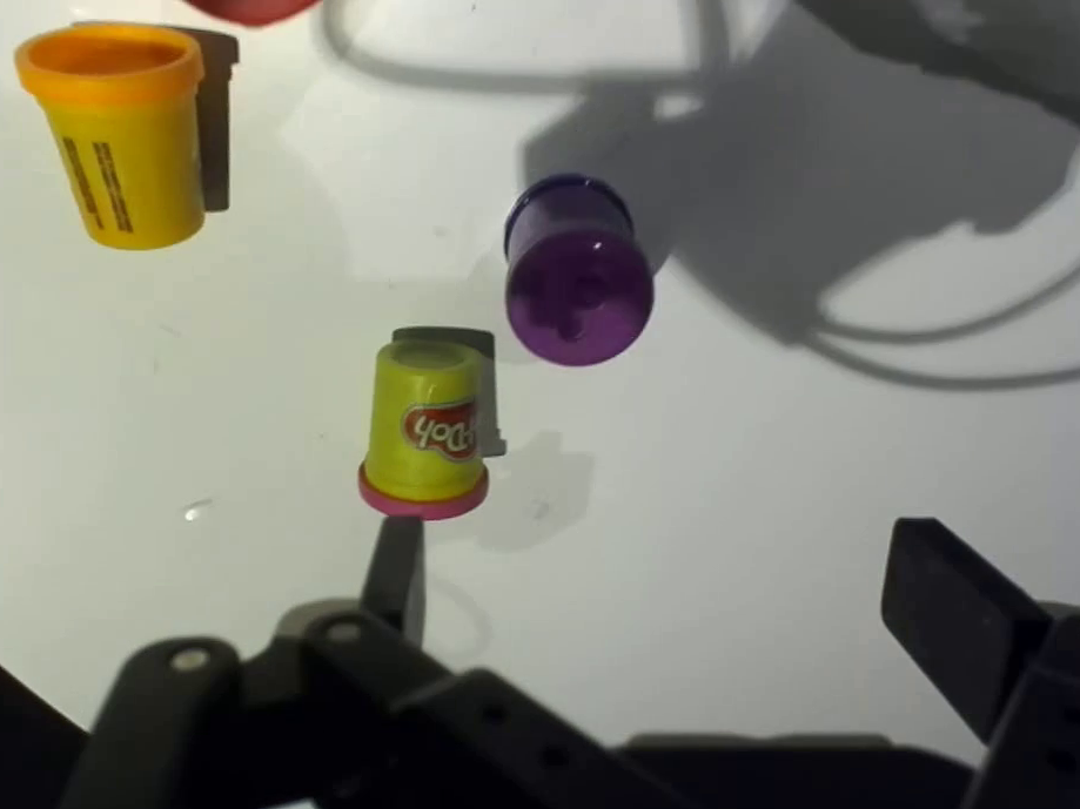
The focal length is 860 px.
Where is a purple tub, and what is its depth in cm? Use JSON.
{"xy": [577, 277], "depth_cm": 25.3}
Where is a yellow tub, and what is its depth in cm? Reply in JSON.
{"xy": [127, 157], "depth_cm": 24.8}
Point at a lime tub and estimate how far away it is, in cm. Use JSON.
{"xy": [424, 430], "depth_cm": 29.3}
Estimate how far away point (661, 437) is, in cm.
35.7
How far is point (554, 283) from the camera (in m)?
0.254
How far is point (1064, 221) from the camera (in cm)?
30.3
